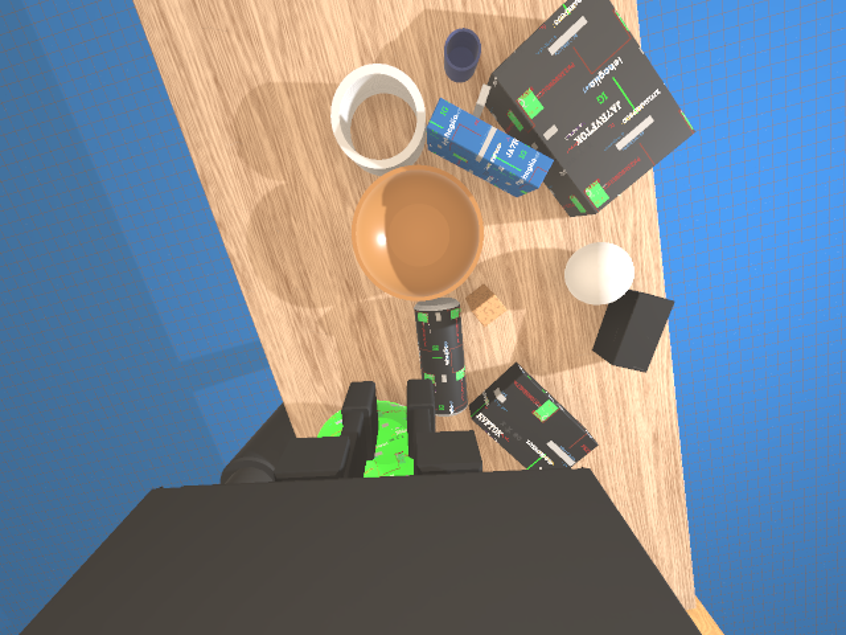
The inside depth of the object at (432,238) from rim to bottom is 4.8cm.
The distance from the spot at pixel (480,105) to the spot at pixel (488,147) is 5.4cm.
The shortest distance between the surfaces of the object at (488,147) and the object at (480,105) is 2.0cm.
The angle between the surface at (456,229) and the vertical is 52°.
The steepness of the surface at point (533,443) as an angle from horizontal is 0°.
